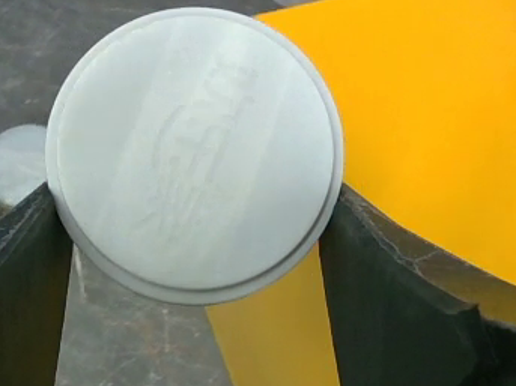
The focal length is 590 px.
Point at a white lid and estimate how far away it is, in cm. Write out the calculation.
Location: (193, 155)
Opposite edges: (90, 50), (299, 258)
Size in the image = sqrt((299 - 90)^2 + (258 - 50)^2) = 295 px
Physical size ≈ 6.3 cm
Distance = focal length * physical size / size in the image = 590 * 6.3 / 295 = 12.6 cm
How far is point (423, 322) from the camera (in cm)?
7.7
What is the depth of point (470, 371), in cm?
6.3
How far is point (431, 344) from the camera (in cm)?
7.4
